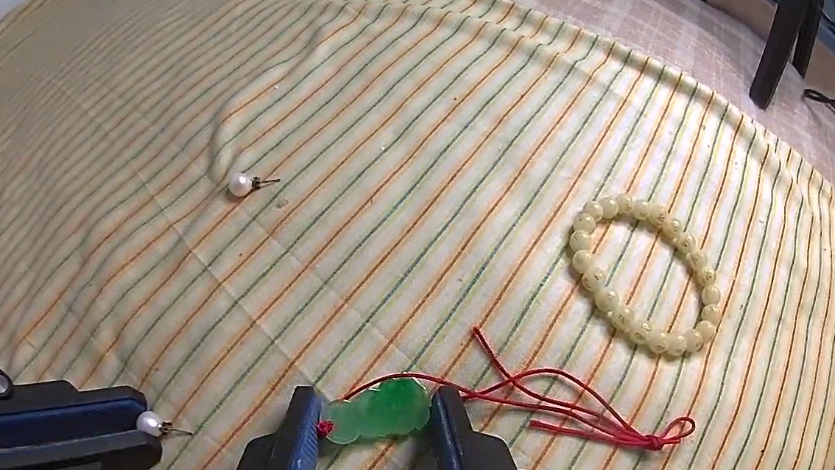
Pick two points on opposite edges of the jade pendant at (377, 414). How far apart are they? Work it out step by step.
Actual size ≈ 1.5 cm
Edges: (374, 386), (381, 440)
Size in the image = √((381 − 374)² + (440 − 386)²) = 54 px
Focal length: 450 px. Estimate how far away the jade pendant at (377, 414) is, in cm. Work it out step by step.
Distance from the camera = focal length × actual size / size in the image = 450 × 1.5 / 54 = 12.5 cm
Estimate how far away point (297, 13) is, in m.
0.208
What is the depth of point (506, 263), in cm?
14.1
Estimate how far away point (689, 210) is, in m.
0.147
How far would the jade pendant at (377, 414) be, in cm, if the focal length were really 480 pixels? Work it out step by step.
Distance from the camera = focal length × actual size / size in the image = 480 × 1.5 / 54 = 13.3 cm
